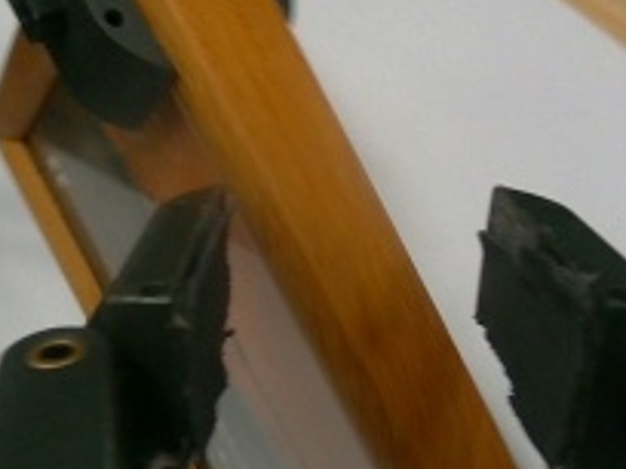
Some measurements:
depth at the spot at <62, 308>: 28.5 centimetres.
the spot at <437, 228> depth from viewpoint: 33.1 centimetres.
the spot at <115, 323> vs the spot at <449, 157> farther: The spot at <449, 157>.
the spot at <7, 298> depth (from camera): 28.6 centimetres.
distance between the spot at <115, 323> and the spot at <62, 308>: 23.1 centimetres.
